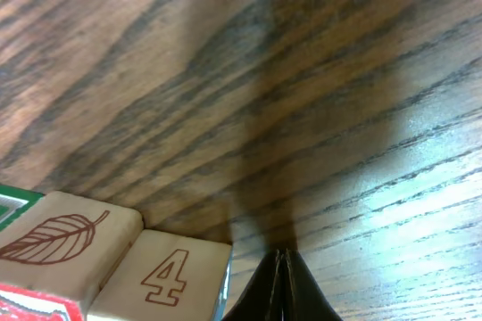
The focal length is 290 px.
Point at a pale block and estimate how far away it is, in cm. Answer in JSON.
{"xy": [168, 284], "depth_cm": 7.3}
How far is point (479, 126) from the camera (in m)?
0.066
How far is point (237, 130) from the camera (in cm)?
7.4
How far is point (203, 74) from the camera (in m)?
0.067
